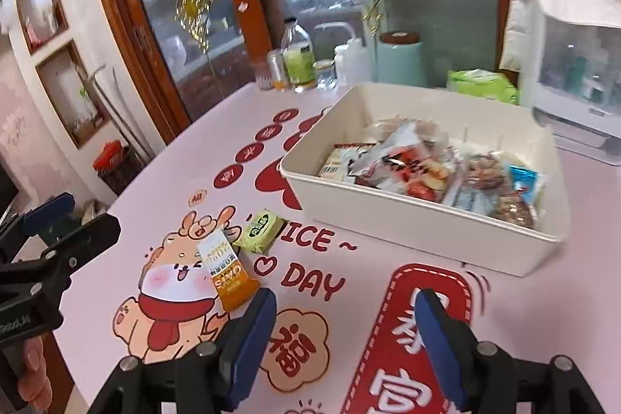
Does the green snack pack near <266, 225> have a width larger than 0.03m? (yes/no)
Yes.
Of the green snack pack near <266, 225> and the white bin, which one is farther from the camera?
The green snack pack.
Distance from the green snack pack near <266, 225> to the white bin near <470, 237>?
Roughly 0.239m.
